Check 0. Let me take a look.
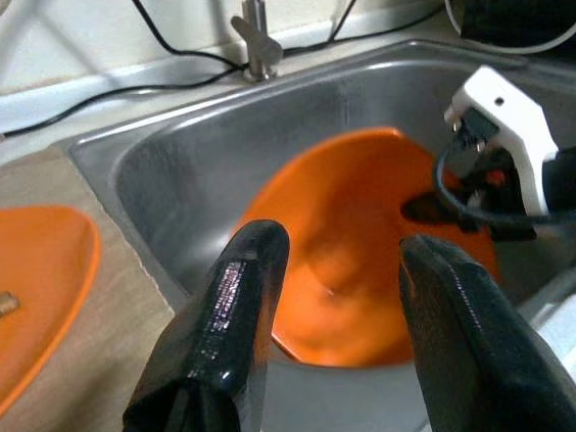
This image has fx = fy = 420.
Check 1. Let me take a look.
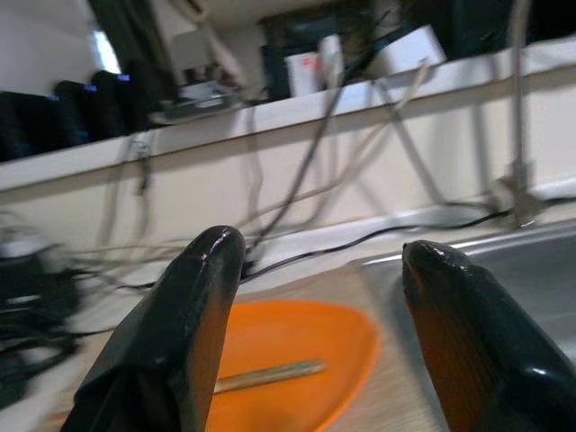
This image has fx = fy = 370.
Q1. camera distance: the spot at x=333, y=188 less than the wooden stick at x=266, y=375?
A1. no

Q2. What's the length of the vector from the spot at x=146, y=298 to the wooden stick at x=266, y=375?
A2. about 0.269 m

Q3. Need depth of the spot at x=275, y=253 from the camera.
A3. about 0.580 m

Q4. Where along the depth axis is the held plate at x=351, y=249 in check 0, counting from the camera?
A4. about 0.387 m

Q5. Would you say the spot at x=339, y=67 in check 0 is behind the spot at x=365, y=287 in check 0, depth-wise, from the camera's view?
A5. yes

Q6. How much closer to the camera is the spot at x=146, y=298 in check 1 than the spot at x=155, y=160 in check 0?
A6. 0.350 m

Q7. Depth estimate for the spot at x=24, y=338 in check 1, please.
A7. about 0.471 m

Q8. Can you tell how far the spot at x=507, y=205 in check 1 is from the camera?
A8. about 0.544 m

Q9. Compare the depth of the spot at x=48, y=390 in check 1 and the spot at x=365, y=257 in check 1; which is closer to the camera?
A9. the spot at x=48, y=390 in check 1

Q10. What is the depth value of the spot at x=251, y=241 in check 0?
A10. about 0.084 m

